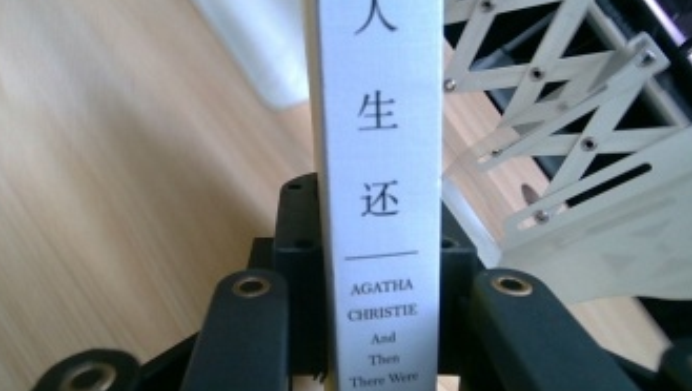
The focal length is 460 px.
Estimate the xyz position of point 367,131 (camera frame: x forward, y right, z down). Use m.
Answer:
(0.062, 0.003, -0.009)

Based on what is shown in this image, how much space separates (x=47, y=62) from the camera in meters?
0.171

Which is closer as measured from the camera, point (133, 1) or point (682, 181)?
point (133, 1)

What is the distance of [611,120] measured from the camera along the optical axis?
306mm

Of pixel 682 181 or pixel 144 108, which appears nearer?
pixel 144 108

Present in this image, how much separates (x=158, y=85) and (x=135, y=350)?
11.8 cm

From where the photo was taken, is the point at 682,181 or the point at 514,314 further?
the point at 682,181

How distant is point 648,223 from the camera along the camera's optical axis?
297 mm

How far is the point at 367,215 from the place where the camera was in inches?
2.60

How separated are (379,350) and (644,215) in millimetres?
291

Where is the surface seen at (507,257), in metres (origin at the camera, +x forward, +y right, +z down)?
(0.340, 0.116, 0.045)

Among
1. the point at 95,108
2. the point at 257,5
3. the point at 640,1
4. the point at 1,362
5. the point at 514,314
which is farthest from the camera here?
the point at 640,1

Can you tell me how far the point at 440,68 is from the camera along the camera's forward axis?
61mm

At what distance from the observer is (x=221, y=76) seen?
23.6cm

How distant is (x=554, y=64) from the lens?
30.8cm

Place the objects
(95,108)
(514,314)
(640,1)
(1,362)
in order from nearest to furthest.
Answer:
(514,314) < (1,362) < (95,108) < (640,1)

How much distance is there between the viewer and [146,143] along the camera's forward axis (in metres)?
0.185

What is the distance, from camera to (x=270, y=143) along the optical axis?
9.37 inches

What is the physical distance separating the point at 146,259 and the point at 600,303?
0.432m

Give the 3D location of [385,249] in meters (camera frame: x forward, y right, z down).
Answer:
(0.068, 0.006, 0.008)

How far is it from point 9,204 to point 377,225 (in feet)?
0.438
